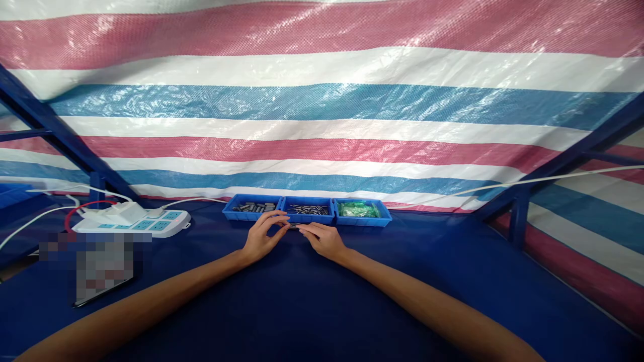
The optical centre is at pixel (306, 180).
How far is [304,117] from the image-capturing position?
307mm

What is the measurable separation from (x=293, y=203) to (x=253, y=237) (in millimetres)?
206

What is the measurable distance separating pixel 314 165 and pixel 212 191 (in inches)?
13.26

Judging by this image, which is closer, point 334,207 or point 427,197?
point 334,207

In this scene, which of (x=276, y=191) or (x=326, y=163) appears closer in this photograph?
(x=326, y=163)

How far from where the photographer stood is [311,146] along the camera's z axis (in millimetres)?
373

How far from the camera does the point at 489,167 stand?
0.420 m

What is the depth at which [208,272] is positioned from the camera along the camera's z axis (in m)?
0.276

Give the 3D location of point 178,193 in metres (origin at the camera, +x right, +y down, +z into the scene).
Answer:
(-0.410, 0.056, 0.504)

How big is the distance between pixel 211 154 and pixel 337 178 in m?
0.334

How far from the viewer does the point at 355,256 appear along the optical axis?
0.323 m

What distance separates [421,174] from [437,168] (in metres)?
0.037

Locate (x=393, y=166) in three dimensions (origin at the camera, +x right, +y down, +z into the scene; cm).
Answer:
(22.4, -4.8, 40.7)

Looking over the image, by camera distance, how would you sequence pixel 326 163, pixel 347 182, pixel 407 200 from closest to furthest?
pixel 326 163 < pixel 347 182 < pixel 407 200

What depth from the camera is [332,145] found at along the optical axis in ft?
1.214

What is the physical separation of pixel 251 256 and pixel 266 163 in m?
0.274

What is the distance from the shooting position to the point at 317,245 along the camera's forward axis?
33.1cm

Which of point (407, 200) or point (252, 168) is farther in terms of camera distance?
point (407, 200)

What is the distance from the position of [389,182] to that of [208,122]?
0.497 m

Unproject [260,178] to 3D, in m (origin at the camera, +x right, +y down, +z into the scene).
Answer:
(-0.135, -0.009, 0.457)

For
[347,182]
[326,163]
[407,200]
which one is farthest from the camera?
[407,200]

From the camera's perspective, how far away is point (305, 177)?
442mm

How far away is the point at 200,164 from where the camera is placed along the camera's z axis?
1.318 feet
